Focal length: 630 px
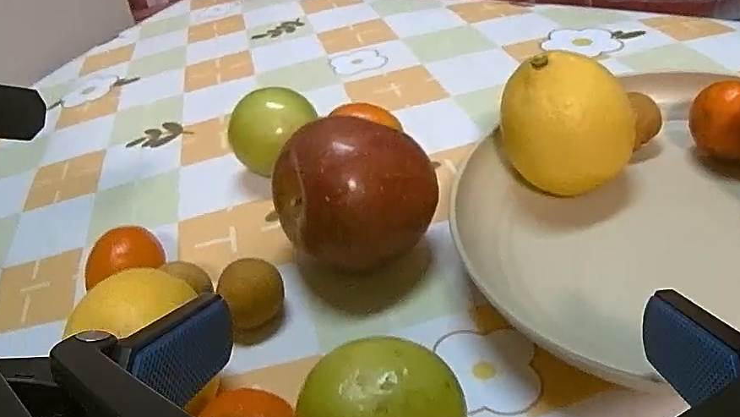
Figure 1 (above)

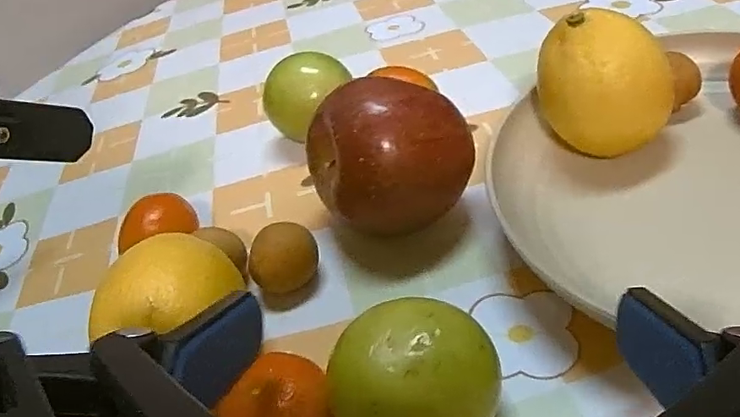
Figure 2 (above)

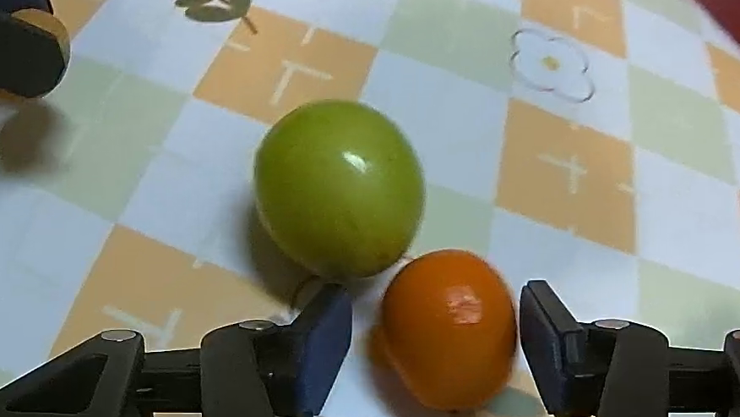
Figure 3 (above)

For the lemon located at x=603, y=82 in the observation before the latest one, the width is 5.9 cm.
